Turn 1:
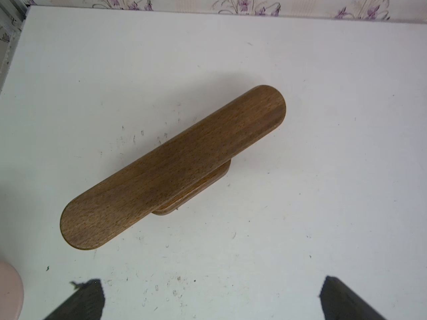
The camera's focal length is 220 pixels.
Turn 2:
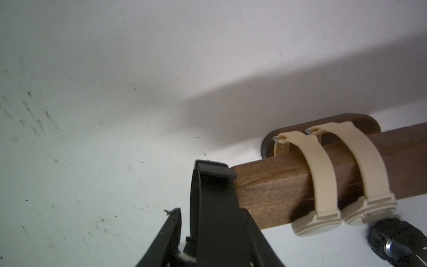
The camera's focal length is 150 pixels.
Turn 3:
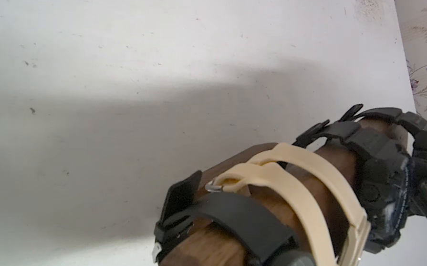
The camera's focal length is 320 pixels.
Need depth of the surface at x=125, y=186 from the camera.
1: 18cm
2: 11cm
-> 1
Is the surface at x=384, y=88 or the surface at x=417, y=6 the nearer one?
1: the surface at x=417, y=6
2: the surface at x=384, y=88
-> 2
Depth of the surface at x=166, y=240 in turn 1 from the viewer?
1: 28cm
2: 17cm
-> 1
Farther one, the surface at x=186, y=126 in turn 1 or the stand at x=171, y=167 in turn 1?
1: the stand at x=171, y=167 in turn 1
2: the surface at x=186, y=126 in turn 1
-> 2
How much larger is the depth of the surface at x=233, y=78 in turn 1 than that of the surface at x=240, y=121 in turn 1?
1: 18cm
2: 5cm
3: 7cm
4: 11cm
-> 4
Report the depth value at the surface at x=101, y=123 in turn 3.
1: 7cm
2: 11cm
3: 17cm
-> 3
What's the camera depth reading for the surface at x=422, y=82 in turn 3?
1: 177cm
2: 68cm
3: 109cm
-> 2
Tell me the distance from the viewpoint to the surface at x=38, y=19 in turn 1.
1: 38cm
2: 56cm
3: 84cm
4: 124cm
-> 1
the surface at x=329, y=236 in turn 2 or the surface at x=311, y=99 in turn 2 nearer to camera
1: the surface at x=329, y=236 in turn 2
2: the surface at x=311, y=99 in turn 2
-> 2
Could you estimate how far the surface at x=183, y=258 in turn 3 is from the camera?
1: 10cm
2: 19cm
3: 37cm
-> 1
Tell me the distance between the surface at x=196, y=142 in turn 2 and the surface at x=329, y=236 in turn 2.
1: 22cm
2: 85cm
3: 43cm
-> 1
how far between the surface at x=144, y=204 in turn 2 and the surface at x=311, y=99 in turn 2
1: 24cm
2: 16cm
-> 1
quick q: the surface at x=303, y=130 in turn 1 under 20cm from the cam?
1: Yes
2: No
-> 2
